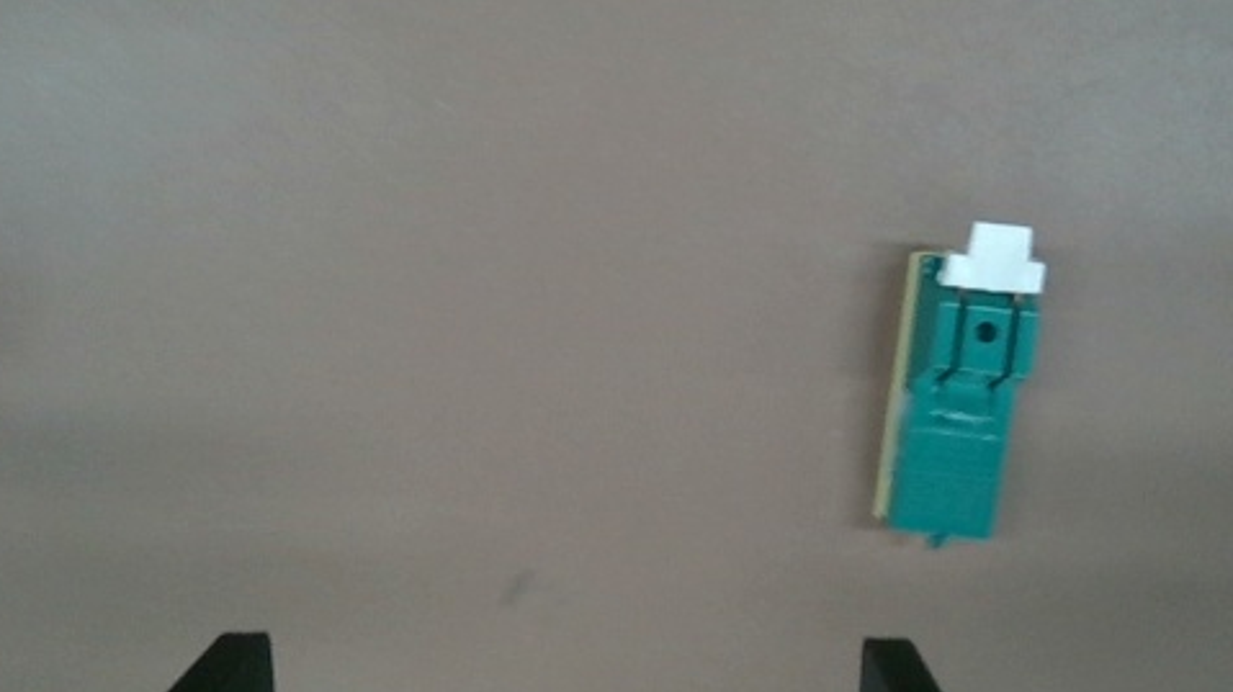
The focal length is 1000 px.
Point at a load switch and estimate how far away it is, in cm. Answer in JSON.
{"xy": [958, 397], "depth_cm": 41.5}
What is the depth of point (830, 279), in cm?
44.5
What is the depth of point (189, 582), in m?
0.452
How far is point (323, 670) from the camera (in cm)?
45.5
